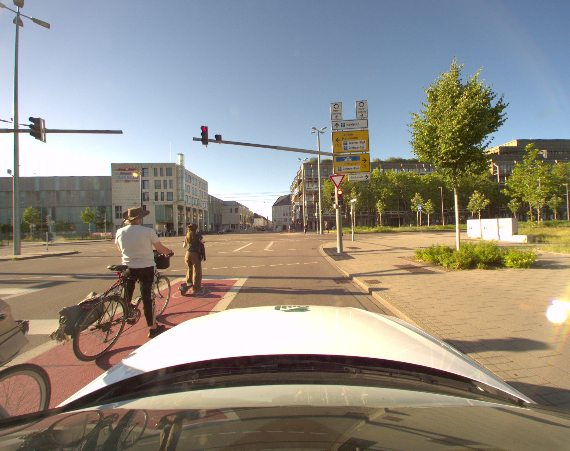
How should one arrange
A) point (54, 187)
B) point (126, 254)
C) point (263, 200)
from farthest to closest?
point (54, 187) → point (263, 200) → point (126, 254)

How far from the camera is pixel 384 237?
20.5m

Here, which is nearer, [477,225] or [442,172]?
[442,172]

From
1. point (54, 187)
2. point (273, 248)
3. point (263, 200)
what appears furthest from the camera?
point (54, 187)

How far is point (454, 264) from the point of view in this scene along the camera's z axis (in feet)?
20.4

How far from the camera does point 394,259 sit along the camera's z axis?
8271 mm

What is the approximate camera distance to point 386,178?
2234 inches

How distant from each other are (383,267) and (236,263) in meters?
5.52

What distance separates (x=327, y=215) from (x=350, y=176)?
2246 inches

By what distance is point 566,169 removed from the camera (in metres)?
59.5

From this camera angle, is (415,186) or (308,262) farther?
(415,186)

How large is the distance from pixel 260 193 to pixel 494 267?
101 ft

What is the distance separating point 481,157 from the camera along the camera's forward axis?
685cm

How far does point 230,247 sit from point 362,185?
52127mm

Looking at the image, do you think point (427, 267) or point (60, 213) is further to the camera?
point (60, 213)

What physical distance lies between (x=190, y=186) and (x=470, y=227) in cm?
7383

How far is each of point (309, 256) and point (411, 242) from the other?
27.6ft

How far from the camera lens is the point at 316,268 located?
742 cm

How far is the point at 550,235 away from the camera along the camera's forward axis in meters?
13.5

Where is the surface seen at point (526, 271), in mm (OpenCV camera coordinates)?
(6062, 1186, 5449)

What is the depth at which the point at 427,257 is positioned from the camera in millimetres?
7322

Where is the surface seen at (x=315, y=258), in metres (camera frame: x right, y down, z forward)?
(1.18, 1.52, 9.48)

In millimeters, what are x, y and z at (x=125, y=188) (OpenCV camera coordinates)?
(-46548, -9902, 60532)
